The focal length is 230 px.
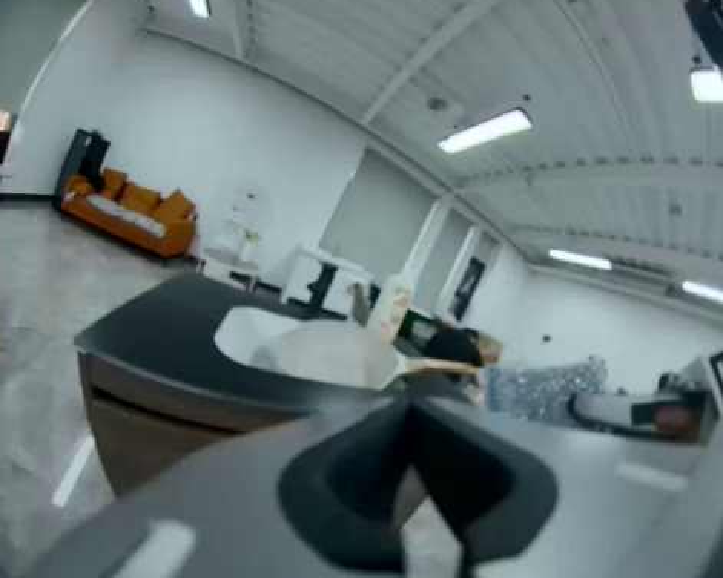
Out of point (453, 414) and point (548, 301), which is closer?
point (453, 414)

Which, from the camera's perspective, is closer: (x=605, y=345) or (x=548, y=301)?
(x=605, y=345)

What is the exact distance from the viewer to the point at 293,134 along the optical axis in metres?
2.736

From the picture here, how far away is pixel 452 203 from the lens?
143.91 inches

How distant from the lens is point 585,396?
5.30 inches

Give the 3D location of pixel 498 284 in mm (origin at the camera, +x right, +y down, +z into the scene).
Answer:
(2789, -84, 4219)

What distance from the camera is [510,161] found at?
6.912 ft

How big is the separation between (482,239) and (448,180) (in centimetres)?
143.1

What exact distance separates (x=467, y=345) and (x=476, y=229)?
3012mm

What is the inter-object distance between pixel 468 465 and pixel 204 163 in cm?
353.2

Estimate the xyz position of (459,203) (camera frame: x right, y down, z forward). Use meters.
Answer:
(1.704, -1.544, 3.693)

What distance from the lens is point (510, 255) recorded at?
13.720 feet

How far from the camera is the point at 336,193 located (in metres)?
3.149

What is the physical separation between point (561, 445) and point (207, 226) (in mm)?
3434

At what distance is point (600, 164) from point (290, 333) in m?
3.031

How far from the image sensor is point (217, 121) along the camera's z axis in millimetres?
2378

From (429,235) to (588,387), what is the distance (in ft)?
12.523

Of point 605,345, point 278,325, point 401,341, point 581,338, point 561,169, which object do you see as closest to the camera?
point 278,325

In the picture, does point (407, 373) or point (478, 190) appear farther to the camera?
point (478, 190)

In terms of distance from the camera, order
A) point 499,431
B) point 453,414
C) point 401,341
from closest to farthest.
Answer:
point 499,431 < point 453,414 < point 401,341

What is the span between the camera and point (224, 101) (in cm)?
232.3

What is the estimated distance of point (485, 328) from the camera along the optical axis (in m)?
4.366

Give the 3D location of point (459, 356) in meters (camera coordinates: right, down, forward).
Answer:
(0.777, 0.557, 1.716)
